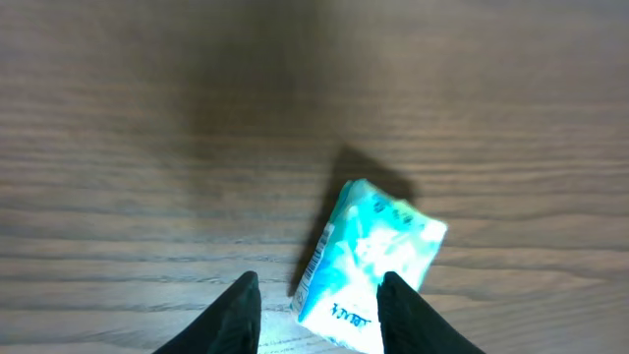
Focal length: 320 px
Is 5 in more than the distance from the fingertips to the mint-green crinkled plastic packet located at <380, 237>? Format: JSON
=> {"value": true}
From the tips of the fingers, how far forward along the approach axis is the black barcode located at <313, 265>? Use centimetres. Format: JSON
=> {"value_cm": 5.1}
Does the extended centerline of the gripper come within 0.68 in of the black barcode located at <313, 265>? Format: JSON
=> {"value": false}
